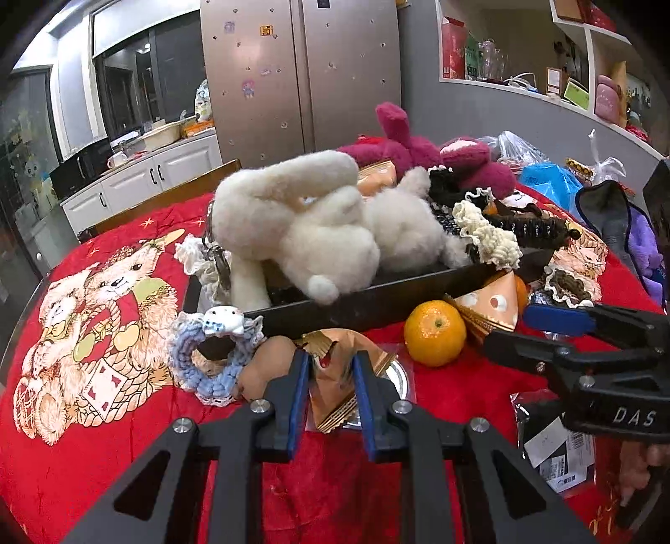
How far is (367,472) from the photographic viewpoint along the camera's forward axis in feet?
0.343

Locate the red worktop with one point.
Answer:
[105, 452]

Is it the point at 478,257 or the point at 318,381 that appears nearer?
the point at 318,381

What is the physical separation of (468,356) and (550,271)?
130mm

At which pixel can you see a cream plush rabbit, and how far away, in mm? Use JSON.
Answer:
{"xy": [302, 234], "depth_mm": 130}

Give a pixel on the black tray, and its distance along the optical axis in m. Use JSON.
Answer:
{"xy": [377, 301], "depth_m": 0.154}

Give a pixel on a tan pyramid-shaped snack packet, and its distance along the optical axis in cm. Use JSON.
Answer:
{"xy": [335, 360], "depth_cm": 11.9}

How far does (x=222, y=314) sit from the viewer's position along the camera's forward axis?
12.5 centimetres

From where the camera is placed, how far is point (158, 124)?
1.139 metres

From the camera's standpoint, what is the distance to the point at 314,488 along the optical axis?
9.9 cm

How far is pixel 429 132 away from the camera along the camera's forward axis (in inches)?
38.83

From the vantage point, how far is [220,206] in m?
0.121

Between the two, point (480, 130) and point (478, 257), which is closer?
point (478, 257)

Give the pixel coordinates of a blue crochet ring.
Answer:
(210, 364)

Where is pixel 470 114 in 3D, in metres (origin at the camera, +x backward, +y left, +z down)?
(-0.711, -0.546, -0.674)

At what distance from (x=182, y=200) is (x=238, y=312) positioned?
0.522m

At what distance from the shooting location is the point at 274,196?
120 mm

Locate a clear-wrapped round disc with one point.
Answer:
[398, 377]

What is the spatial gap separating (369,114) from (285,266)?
4.001 ft

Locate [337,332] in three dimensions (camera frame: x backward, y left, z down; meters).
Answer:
(-0.130, -0.004, 0.023)

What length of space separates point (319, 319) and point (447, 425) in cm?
9.7

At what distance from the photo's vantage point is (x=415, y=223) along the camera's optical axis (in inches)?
6.03

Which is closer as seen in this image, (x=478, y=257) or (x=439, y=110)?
(x=478, y=257)
